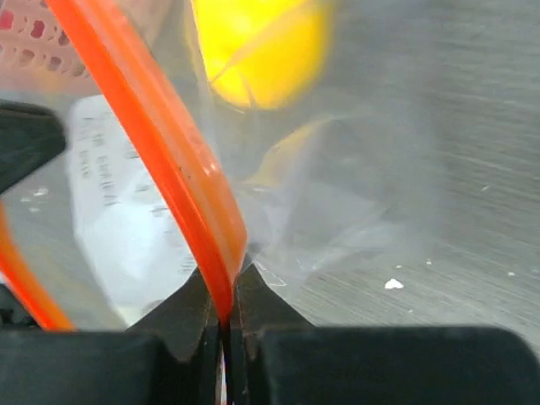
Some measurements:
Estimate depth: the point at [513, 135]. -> 26.6 centimetres.
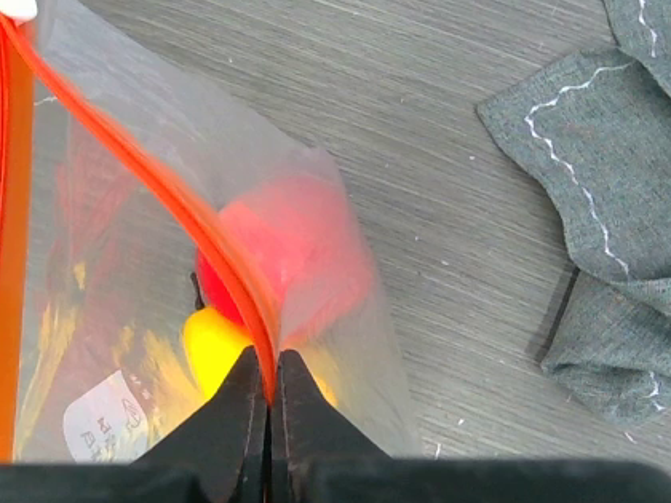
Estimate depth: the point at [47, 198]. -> 36.0 centimetres.
